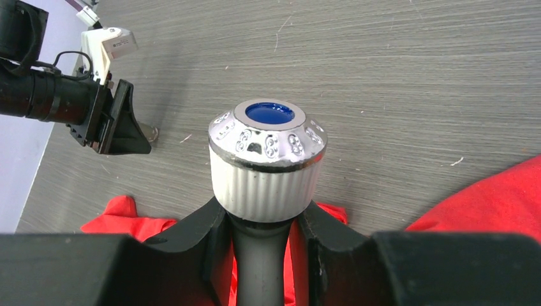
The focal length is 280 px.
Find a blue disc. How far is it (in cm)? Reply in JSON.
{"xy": [267, 113], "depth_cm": 9.6}
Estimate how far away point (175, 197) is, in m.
0.401
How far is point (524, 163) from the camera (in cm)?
22.1
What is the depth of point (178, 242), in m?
0.072
